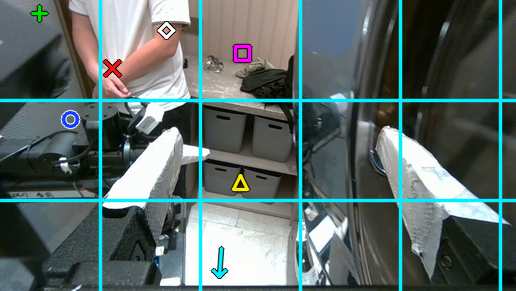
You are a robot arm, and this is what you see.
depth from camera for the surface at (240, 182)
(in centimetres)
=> Approximately 187.3 cm
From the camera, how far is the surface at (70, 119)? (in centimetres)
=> Approximately 116.0 cm
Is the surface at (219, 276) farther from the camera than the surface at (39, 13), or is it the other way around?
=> The surface at (219, 276)
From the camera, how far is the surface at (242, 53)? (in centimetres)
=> Approximately 153.5 cm
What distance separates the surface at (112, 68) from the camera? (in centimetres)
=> Approximately 97.1 cm
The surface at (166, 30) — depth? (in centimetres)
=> Approximately 89.1 cm
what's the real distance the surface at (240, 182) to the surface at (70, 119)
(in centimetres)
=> Approximately 107.6 cm
